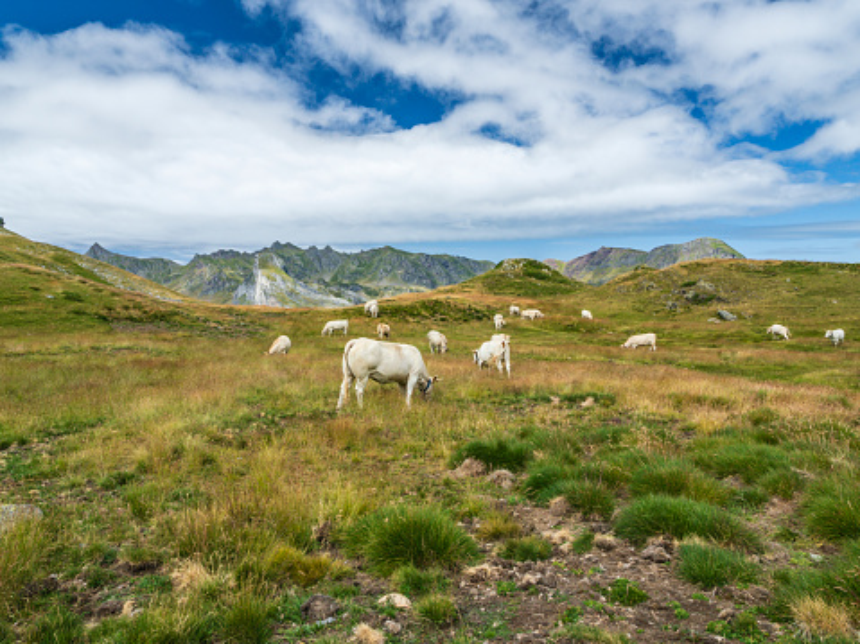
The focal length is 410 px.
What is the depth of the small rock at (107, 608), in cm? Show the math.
Edges: (95, 610), (123, 605)
Real size ≈ 29.5 cm
Size in pixels = √((123 - 95)² + (610 - 605)²) = 28 px
Distance from the camera = focal length × real size / size in pixels = 410 × 29.5 / 28 = 432.0 cm
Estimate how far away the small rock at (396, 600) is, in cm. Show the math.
Edges: (377, 600), (412, 606)
Real size ≈ 37.1 cm
Size in pixels = √((412 - 377)² + (606 - 600)²) = 36 px
Distance from the camera = focal length × real size / size in pixels = 410 × 37.1 / 36 = 422.5 cm
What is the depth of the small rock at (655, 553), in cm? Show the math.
Edges: (641, 551), (671, 559)
Real size ≈ 38.8 cm
Size in pixels = √((671 - 641)² + (559 - 551)²) = 31 px
Distance from the camera = focal length × real size / size in pixels = 410 × 38.8 / 31 = 513.2 cm
